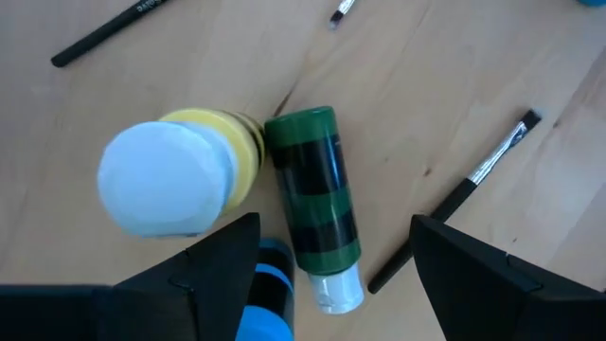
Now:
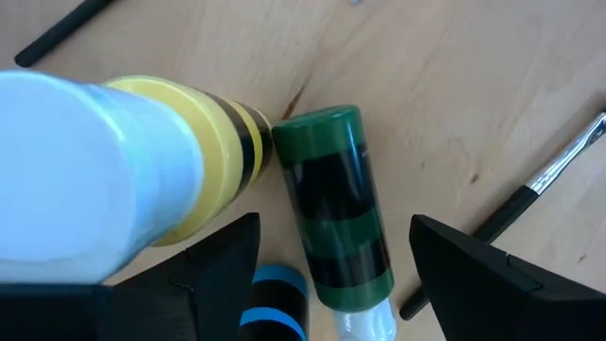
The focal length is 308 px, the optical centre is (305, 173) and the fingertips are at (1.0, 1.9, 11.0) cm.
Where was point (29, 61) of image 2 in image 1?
[65, 61]
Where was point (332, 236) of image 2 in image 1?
[310, 208]
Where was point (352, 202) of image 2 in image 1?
[326, 181]
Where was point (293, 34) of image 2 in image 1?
[283, 51]
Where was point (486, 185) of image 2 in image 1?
[437, 177]
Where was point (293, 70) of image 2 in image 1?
[282, 79]
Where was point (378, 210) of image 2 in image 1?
[348, 190]
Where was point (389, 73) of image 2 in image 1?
[359, 83]
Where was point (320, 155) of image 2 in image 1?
[302, 142]
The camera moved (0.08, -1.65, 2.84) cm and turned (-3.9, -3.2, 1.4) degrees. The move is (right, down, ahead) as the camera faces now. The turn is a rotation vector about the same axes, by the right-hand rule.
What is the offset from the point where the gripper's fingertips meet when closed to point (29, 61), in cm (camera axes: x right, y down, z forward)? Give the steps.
Same point in image 1: (65, 61)
Lens distortion: small
With the camera's turn undone = (65, 61) rotated by (3.9, 3.2, -1.4) degrees = (83, 48)
Shift in x = 83 - 29 = 54 px
Pixels from centre = 83 - 305 = -222 px
Depth = (focal length × move right - pixels from centre × move ahead) / shift = (308 × 0.08 - (-222) × 2.84) / 54 = (24.64 - (-630.48)) / 54 = 655.12 / 54 = 12.1 cm
Right of the camera ≈ -11.0 cm
Down from the camera ≈ -4.5 cm
From the fingertips = (right, down, depth) - fingertips = (-11.0, -4.5, 12.1) - (1.0, 1.9, 11.0) = (-12.0, -6.4, 1.1) cm
Is that point where the fingertips would close? no
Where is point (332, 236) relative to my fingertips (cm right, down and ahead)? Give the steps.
Same point in image 1: (310, 208)
Lens distortion: small
With the camera's turn undone = (310, 208) rotated by (3.9, 3.2, -1.4) degrees = (328, 187)
Shift in y = 187 - 236 = -49 px
Pixels from centre = 187 - 173 = 14 px
Depth = (focal length × move down - pixels from centre × move ahead) / shift = (308 × (-1.65) - 14 × 2.84) / (-49) = (-508.2 - 39.76) / (-49) = -547.96 / (-49) = 11.2 cm
Right of the camera = (x - centre x) × depth / focal length = (332 - 305) × 11.2 / 308 = 1.0 cm
Down from the camera = (y - centre y) × depth / focal length = (236 - 173) × 11.2 / 308 = 2.3 cm
From the fingertips = (right, down, depth) - fingertips = (1.0, 2.3, 11.2) - (1.0, 1.9, 11.0) = (0.0, 0.4, 0.2) cm
Is that point where the fingertips would close? yes
